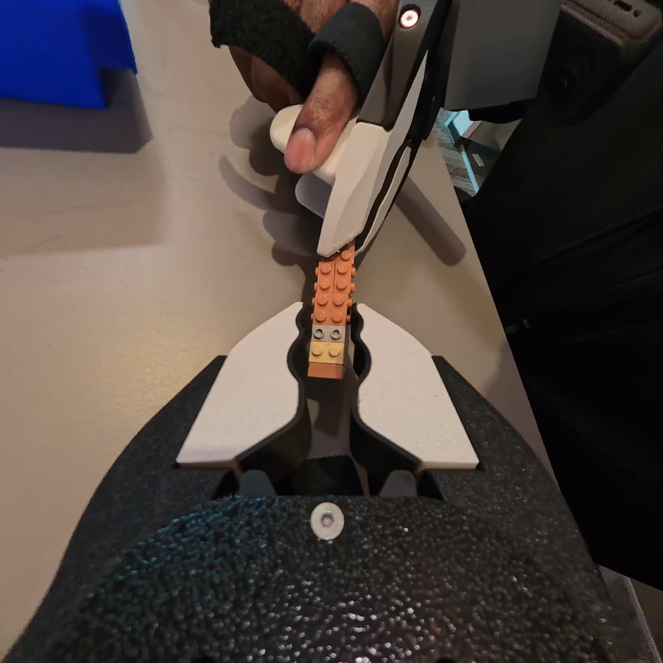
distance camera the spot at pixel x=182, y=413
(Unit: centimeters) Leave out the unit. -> 7.2
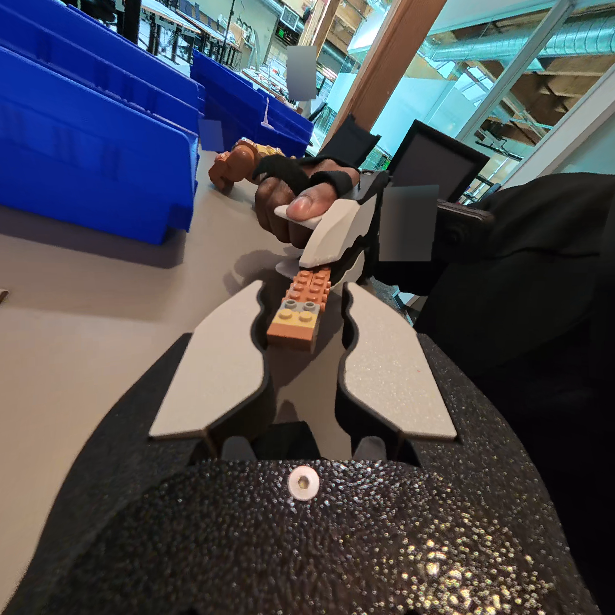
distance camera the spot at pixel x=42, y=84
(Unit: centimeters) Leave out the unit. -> 13.9
